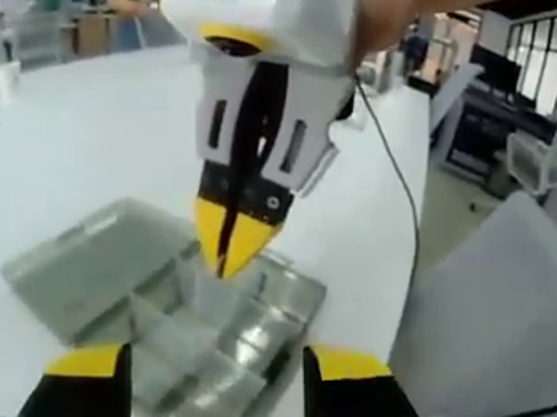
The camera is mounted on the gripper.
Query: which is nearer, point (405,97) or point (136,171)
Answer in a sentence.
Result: When point (405,97) and point (136,171) are compared by distance to the camera, the closer is point (136,171).
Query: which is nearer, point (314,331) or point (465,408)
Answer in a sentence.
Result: When point (314,331) and point (465,408) are compared by distance to the camera, the closer is point (465,408).
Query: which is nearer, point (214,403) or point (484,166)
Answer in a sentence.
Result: When point (214,403) and point (484,166) are compared by distance to the camera, the closer is point (214,403).
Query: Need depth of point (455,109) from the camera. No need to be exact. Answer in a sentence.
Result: From the lens, point (455,109) is about 2462 millimeters away.
